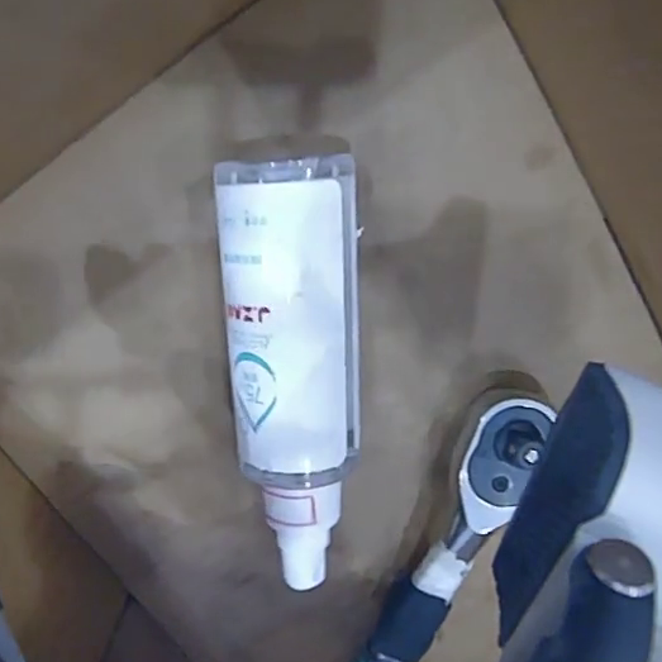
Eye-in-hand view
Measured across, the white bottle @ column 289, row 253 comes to 3.8 cm.
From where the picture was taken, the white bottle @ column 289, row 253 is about 16.8 cm away.
